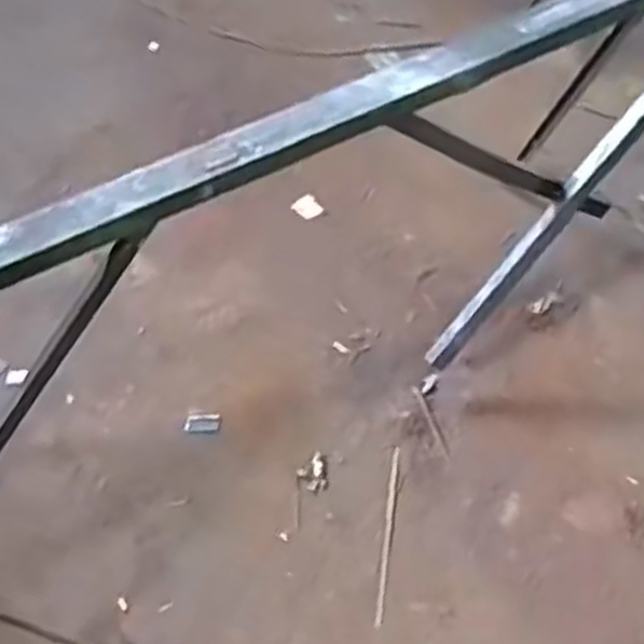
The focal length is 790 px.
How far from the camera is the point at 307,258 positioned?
79.75 inches

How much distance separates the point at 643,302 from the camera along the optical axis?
1.777m

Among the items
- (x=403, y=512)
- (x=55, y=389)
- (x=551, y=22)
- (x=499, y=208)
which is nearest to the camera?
(x=551, y=22)

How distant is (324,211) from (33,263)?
3.628 ft

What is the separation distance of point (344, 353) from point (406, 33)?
1.464 meters

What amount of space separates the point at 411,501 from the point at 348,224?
0.814 m

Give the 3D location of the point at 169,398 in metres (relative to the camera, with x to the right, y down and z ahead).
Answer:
(-0.339, 0.171, 1.768)

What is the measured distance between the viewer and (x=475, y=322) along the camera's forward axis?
5.393 ft

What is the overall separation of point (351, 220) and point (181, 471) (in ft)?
2.678

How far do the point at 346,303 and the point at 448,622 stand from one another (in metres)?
0.795

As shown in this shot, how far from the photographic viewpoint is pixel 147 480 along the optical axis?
1.635m

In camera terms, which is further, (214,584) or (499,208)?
(499,208)

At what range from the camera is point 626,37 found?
164.1cm

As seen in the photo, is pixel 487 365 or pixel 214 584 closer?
pixel 214 584

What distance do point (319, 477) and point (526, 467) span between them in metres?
0.419

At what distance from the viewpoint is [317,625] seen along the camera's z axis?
4.576ft

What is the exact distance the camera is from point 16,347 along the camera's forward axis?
1824mm

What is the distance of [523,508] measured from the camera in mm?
1538

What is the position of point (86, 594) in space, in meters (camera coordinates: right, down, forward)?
(-0.428, 0.497, 1.437)

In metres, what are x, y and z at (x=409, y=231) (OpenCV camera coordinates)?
(0.222, -0.230, 2.017)

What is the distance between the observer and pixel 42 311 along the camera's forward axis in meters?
1.822

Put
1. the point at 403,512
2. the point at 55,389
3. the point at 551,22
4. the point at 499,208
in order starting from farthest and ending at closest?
the point at 499,208, the point at 55,389, the point at 403,512, the point at 551,22

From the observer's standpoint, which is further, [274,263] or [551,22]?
[274,263]
